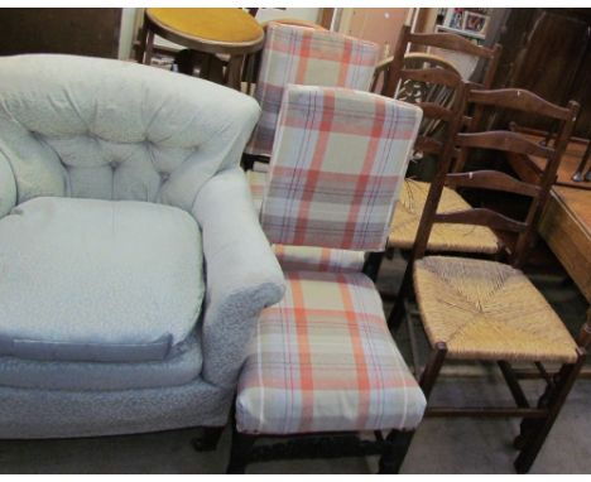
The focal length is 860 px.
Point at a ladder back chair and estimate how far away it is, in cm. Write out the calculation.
Location: (493, 287)
Opposite edges: (493, 94), (515, 468)
Size in pixels = sqrt((515 - 493)^2 + (468 - 94)^2) = 375 px
Real size: about 103.5 cm
Distance = focal length * real size / size in pixels = 860 * 103.5 / 375 = 237.4 cm
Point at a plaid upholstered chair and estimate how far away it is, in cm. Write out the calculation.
Location: (331, 309)
Opposite edges: (316, 449), (342, 90)
Size in pixels = sqrt((342 - 316)^2 + (449 - 90)^2) = 360 px
Real size: about 90.8 cm
Distance = focal length * real size / size in pixels = 860 * 90.8 / 360 = 216.9 cm
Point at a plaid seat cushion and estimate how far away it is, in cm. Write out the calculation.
Location: (325, 362)
Opposite edges: (246, 362), (405, 365)
Size in pixels = sqrt((405 - 246)^2 + (365 - 362)^2) = 159 px
Real size: about 38.2 cm
Distance = focal length * real size / size in pixels = 860 * 38.2 / 159 = 206.6 cm
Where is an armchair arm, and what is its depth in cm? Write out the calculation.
Location: (234, 274)
Opposite edges: (231, 385), (234, 168)
Size in pixels = sqrt((234 - 231)^2 + (385 - 168)^2) = 217 px
Real size: about 51.8 cm
Distance = focal length * real size / size in pixels = 860 * 51.8 / 217 = 205.3 cm
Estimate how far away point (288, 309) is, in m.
2.204
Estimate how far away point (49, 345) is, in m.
1.936
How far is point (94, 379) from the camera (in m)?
2.015
